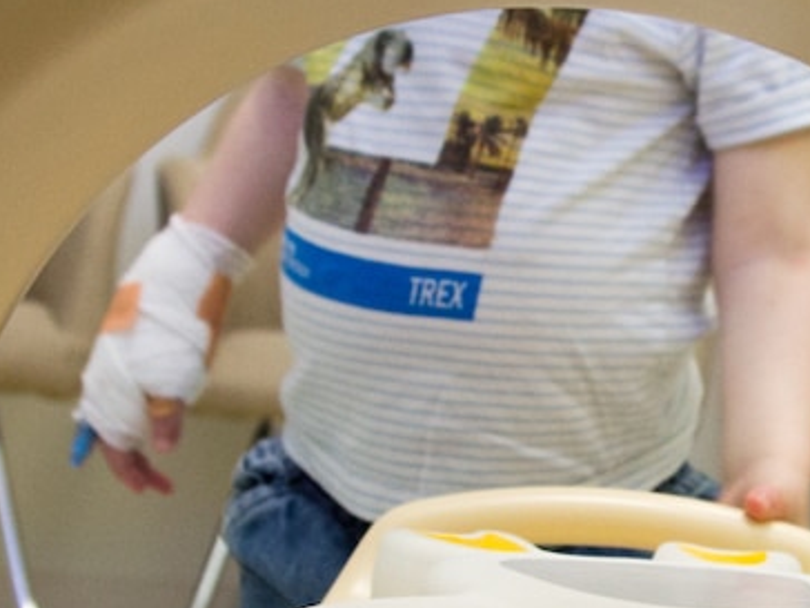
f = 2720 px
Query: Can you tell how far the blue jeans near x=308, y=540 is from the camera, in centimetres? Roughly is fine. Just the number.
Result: 156
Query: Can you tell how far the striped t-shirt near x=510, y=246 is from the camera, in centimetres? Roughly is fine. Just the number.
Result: 148
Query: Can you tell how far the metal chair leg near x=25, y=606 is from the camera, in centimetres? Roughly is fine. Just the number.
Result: 232
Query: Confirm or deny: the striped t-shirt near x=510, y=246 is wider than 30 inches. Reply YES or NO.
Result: NO
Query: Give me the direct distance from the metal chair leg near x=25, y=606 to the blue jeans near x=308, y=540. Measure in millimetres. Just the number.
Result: 818
